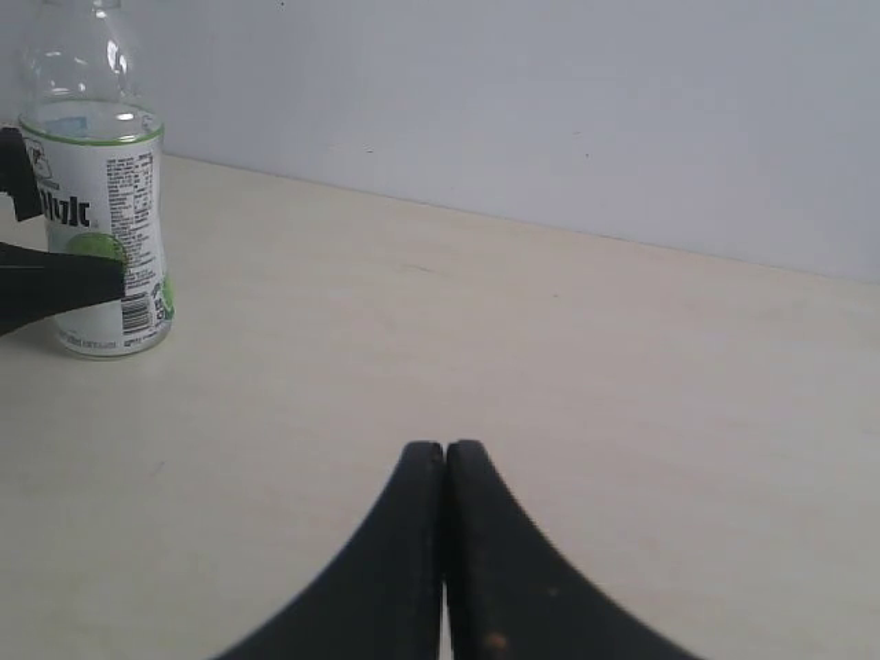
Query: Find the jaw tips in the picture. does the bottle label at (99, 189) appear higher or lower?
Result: higher
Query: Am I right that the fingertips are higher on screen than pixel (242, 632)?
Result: yes
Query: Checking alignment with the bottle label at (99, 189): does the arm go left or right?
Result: left
